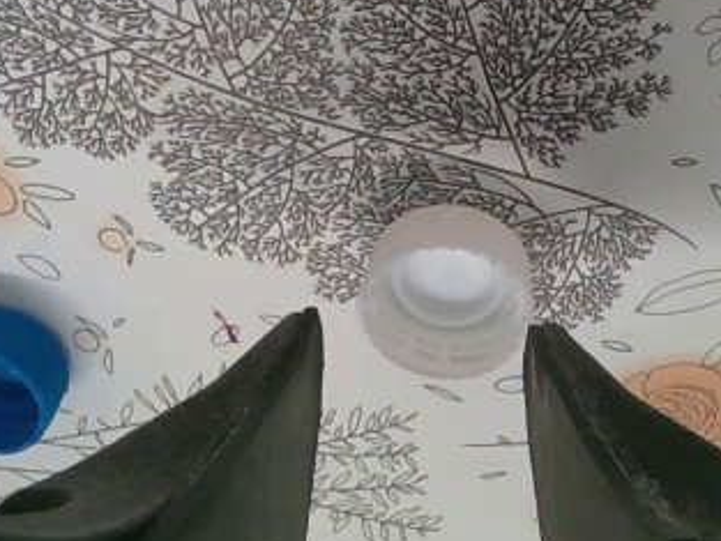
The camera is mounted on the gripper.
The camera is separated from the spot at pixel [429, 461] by 0.201 metres.
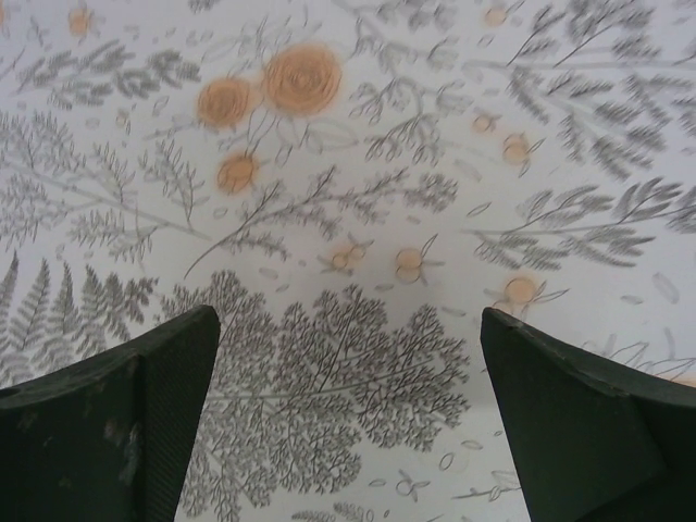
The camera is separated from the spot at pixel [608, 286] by 0.172 metres.
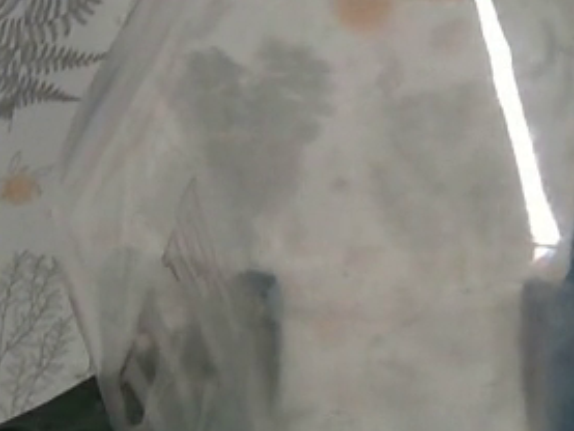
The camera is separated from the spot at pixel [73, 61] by 0.396 metres.
